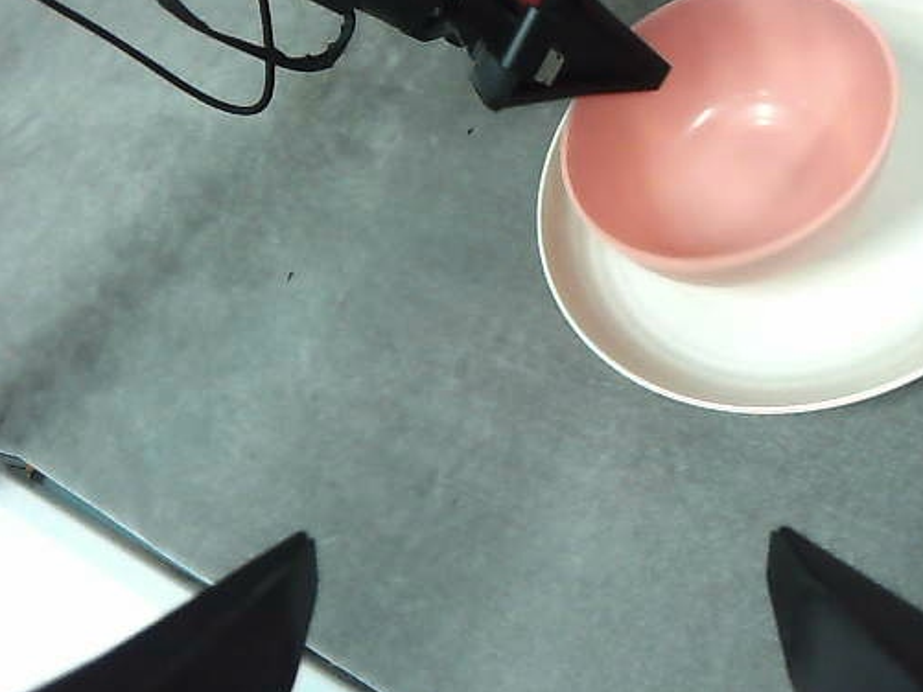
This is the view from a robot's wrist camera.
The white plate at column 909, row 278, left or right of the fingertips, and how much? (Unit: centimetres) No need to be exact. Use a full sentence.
For the fingers to line up with the white plate at column 909, row 278, the hand should shift 14 centimetres to the right.

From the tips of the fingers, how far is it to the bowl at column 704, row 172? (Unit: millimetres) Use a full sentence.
From the fingertips, the distance to the bowl at column 704, row 172 comes to 275 millimetres.

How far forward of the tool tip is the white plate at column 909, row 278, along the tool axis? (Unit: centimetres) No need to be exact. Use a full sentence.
Depth-wise, along the approach, the white plate at column 909, row 278 lies in front of the fingers by 20 centimetres.

